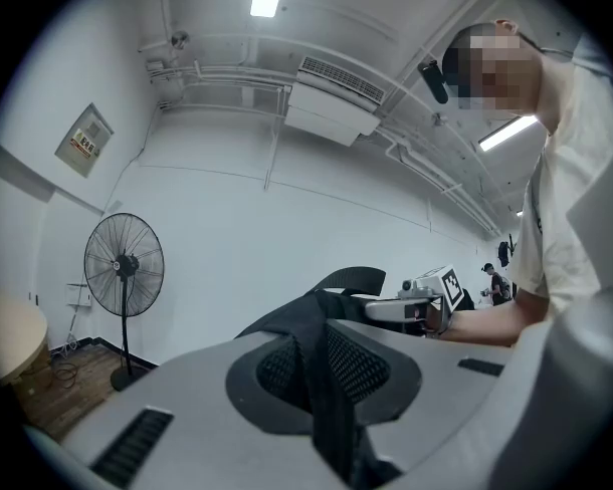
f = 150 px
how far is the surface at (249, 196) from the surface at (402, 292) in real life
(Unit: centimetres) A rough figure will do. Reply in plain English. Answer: From the surface at (402, 292) to the surface at (249, 196) it is 153 cm.
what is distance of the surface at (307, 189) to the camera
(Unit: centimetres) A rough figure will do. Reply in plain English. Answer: The surface at (307, 189) is at a depth of 161 cm.
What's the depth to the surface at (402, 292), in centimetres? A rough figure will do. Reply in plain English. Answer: The distance from the camera to the surface at (402, 292) is 25 cm.
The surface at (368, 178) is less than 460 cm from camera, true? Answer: yes
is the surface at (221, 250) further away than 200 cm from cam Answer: no
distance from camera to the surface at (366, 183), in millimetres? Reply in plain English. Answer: In camera coordinates, the surface at (366, 183) has a depth of 1849 mm.
